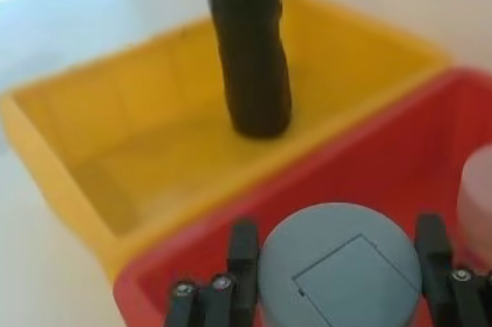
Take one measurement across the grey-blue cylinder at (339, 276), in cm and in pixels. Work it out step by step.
True size ≈ 4.5 cm
Opposite edges: (259, 283), (420, 270)
Apparent size = sqrt((420 - 259)^2 + (283 - 270)^2) = 162 px
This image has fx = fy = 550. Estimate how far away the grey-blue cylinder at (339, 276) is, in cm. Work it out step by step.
Depth = focal length * true size / apparent size = 550 * 4.5 / 162 = 15.3 cm
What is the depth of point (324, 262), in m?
0.153
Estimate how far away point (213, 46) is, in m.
0.426
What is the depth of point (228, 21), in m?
0.364
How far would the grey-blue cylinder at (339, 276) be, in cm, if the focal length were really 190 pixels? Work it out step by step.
Depth = focal length * true size / apparent size = 190 * 4.5 / 162 = 5.3 cm
